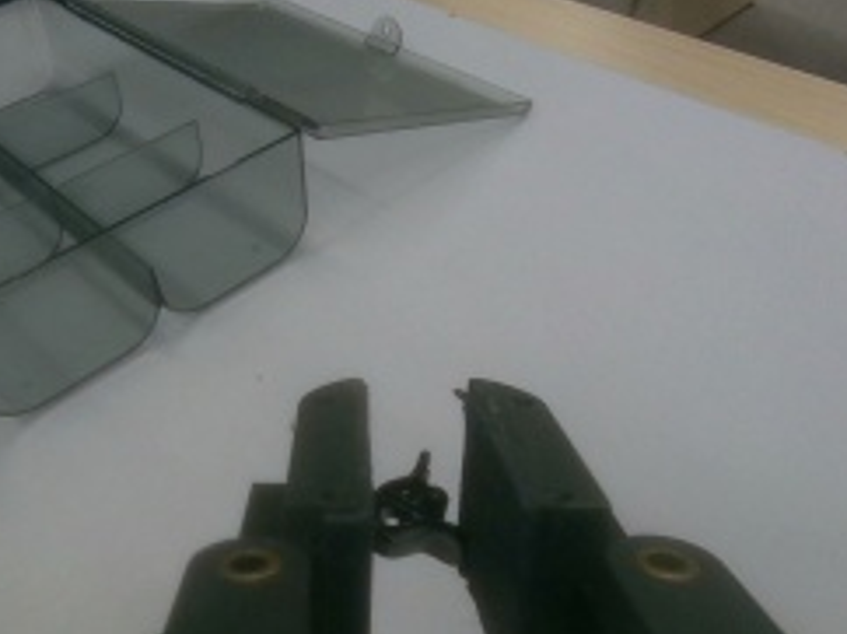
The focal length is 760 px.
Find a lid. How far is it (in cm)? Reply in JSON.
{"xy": [337, 78], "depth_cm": 35.1}
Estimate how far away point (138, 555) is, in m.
0.194
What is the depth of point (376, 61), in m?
0.360
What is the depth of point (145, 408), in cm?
22.6
